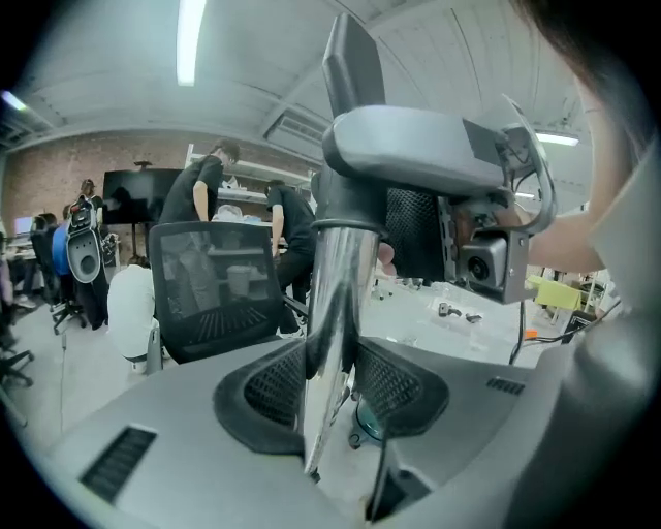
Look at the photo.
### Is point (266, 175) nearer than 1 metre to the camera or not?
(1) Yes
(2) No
2

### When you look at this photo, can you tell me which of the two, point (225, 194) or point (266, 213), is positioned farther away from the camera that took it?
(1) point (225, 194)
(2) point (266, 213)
2

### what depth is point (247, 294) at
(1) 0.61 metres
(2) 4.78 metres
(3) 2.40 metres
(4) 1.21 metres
1

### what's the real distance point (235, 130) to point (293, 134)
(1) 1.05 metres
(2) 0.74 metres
1

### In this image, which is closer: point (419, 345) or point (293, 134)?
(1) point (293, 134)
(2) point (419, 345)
2

